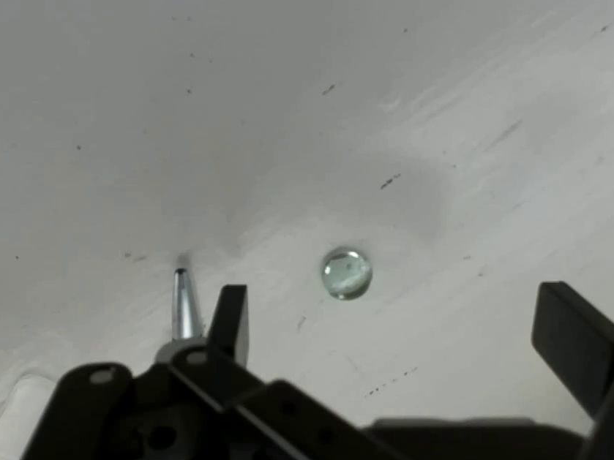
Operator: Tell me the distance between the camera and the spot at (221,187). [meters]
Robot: ~0.179 meters.
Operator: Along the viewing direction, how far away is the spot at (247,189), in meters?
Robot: ~0.181 meters.
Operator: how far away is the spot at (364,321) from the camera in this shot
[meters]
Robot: ~0.204 meters.
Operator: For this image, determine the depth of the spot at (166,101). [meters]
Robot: ~0.167 meters.
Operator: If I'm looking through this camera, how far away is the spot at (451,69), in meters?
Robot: ~0.176 meters.
